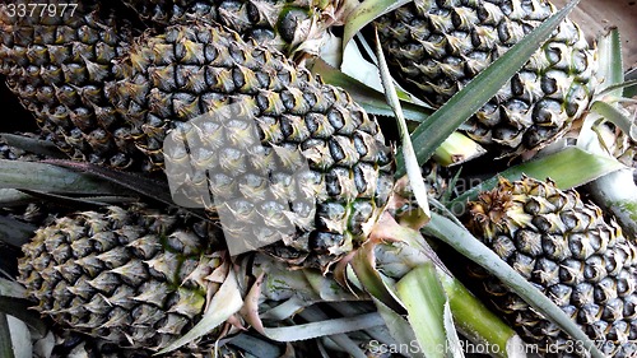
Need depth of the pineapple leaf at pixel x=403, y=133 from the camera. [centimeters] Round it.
64 cm

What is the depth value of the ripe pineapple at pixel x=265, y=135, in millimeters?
611 mm

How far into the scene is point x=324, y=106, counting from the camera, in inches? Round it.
25 in

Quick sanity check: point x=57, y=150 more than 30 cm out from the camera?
yes

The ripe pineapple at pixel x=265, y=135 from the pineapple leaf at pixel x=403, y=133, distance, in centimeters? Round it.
9 cm

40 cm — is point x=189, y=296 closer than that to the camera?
no

